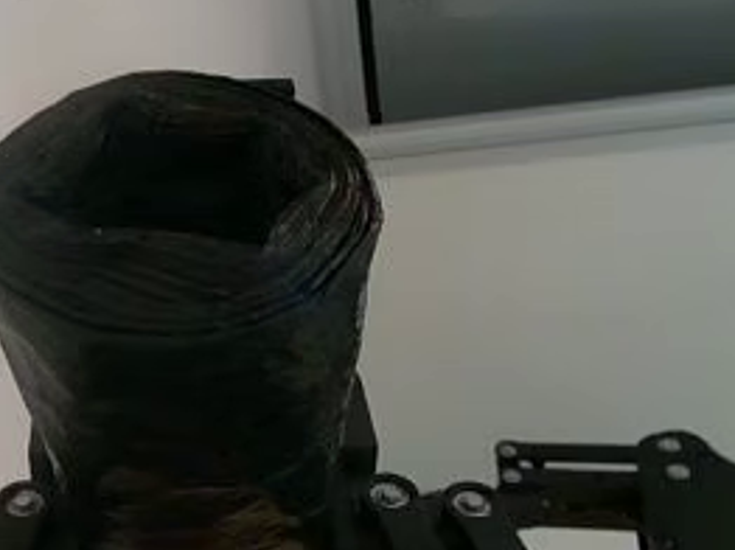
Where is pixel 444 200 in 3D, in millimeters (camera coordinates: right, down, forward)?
(56, -57, 870)

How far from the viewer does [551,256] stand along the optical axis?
0.878 m

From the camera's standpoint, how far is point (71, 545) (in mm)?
149

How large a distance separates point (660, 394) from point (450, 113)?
0.601 meters

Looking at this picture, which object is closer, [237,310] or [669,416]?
[237,310]

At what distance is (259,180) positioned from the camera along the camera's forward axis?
0.138m

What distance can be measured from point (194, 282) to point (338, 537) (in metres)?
0.055

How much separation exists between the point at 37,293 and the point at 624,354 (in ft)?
2.663

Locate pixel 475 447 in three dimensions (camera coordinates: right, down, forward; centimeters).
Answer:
(8.2, 13.6, 89.6)

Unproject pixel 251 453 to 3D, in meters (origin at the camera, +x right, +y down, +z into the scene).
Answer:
(-0.014, 0.022, 0.133)

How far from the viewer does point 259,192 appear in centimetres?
13.8

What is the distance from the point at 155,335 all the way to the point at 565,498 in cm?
22.5

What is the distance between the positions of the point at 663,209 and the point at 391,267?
0.205 metres

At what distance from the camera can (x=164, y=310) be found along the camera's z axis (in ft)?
0.371

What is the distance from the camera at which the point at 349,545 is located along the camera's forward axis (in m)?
0.155

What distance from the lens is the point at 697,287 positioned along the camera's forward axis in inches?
34.84

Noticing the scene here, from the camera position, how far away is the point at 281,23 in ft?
3.249

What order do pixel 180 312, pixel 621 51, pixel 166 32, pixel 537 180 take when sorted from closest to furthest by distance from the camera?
pixel 180 312, pixel 166 32, pixel 537 180, pixel 621 51

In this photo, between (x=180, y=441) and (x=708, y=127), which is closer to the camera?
(x=180, y=441)

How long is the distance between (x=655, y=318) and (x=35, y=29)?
0.615 m

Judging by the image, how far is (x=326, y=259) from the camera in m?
0.122

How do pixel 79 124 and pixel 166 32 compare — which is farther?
pixel 166 32

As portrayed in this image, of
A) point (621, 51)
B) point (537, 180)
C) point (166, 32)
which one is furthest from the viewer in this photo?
point (621, 51)
